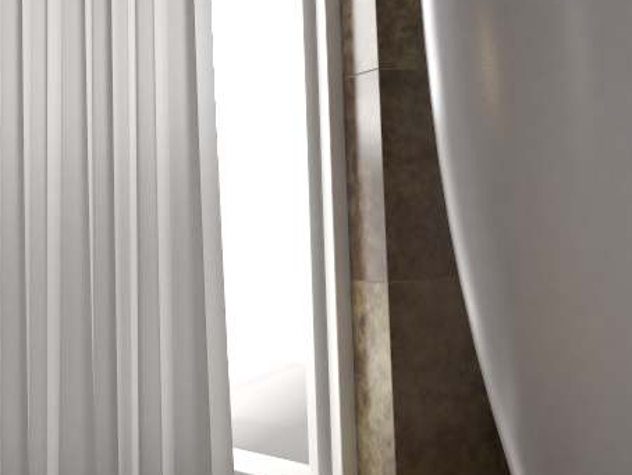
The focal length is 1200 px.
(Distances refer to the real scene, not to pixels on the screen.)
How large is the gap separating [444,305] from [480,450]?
9.7 inches

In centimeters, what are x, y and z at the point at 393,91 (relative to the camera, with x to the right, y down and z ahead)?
(13, -25, 203)

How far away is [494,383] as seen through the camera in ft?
4.58

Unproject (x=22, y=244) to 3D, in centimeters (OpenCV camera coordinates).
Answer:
(-41, 1, 172)

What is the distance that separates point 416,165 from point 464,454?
0.48 m

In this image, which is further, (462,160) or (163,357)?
(163,357)

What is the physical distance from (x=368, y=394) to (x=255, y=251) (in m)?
0.41

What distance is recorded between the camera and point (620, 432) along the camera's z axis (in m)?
1.28

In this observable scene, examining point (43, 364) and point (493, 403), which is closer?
point (493, 403)

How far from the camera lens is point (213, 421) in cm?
188

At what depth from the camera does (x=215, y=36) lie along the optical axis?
2473mm

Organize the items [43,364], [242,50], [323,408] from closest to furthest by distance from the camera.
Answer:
1. [43,364]
2. [323,408]
3. [242,50]

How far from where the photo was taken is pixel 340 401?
84.2 inches

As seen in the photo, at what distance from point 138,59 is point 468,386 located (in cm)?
79

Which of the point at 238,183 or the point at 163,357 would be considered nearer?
the point at 163,357

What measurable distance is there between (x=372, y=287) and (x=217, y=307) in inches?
12.3

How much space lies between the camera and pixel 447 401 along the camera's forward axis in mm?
2065

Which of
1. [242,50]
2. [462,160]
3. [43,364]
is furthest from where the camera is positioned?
[242,50]

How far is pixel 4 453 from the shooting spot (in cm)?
171

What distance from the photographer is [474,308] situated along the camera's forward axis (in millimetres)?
1401

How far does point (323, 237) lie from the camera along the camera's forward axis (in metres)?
2.19

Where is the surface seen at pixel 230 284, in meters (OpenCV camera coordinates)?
(-0.17, 0.09, 2.44)

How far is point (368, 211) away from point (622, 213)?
0.87 m
